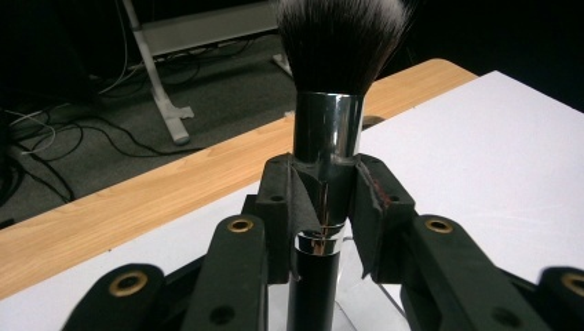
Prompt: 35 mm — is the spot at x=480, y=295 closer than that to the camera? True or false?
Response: false

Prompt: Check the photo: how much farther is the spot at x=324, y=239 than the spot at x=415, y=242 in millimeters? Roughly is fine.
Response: 25

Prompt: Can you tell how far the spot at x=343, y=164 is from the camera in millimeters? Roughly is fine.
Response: 92

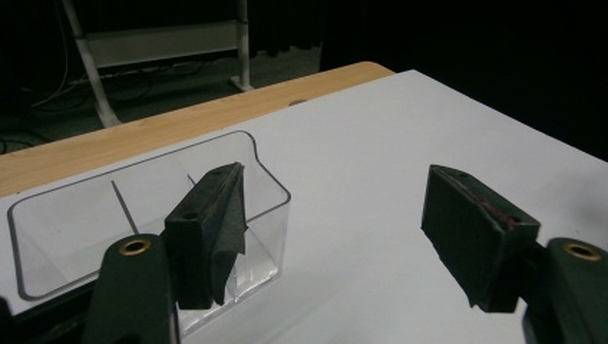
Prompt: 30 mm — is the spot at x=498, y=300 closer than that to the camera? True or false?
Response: false

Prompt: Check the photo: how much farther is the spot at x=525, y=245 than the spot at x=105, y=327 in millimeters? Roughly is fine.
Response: 21

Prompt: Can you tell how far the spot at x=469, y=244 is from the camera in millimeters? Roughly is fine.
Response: 80

